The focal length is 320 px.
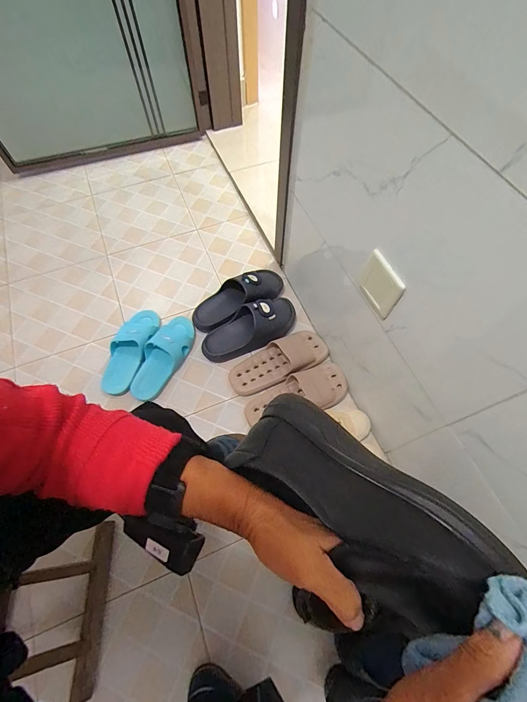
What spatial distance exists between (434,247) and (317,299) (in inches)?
14.58

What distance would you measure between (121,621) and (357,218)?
42.39 inches

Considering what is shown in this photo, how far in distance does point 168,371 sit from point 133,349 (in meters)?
0.12

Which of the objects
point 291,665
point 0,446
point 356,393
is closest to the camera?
point 0,446

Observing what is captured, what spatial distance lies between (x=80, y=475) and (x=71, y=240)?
1.11 m

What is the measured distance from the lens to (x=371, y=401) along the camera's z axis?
807 mm

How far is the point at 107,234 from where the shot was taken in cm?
111.8

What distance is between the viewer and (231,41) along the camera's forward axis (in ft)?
3.10

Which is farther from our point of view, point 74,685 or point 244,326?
point 244,326

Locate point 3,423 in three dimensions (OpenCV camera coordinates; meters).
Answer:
(-0.189, 0.053, 0.232)

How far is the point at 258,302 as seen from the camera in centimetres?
84.5

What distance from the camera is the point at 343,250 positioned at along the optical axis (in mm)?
949

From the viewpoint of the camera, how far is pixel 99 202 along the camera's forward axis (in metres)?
1.19

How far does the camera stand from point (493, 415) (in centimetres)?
40.3

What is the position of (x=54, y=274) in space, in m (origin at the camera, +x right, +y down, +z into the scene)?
(-0.688, -0.253, 1.045)

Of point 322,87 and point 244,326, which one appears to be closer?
point 322,87

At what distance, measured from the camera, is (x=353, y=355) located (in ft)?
2.68

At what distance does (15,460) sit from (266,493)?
19.6 cm

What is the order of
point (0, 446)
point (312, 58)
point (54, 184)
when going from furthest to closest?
point (54, 184) → point (312, 58) → point (0, 446)

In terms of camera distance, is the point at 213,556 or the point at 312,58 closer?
the point at 312,58

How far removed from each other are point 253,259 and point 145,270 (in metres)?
0.35

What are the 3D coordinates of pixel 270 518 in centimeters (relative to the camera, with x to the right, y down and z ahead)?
(0.6, 12.7, 24.1)

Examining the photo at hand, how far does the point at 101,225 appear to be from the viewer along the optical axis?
44.80 inches
